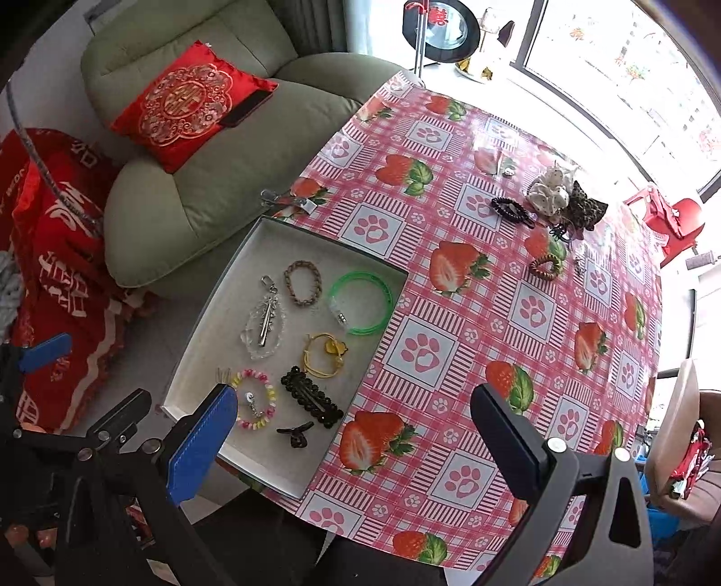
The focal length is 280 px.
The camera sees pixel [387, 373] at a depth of 31.6 cm.
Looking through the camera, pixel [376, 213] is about 37.7 cm away.
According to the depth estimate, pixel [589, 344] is 30.8 cm from the camera.
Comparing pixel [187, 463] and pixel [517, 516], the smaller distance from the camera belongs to pixel [187, 463].
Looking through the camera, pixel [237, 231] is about 60.7 cm away.
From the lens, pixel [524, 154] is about 41.3 cm away.
